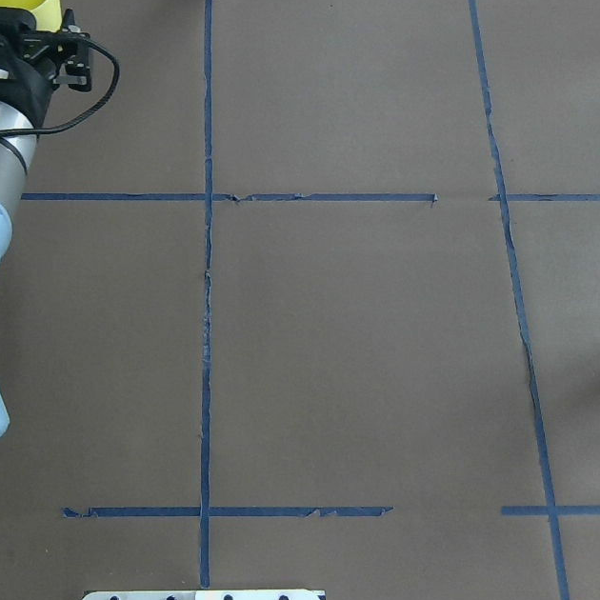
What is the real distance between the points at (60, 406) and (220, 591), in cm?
27.8
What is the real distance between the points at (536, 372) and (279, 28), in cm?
60.1
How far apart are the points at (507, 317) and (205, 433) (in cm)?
40.7
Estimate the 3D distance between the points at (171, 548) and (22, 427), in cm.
22.5
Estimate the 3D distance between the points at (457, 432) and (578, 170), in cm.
41.1
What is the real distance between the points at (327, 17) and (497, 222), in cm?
39.9
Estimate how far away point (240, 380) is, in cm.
81.0
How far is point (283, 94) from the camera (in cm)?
95.6
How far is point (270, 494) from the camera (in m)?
0.764
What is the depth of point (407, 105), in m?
0.947
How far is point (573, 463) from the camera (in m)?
0.782
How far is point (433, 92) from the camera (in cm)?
96.1
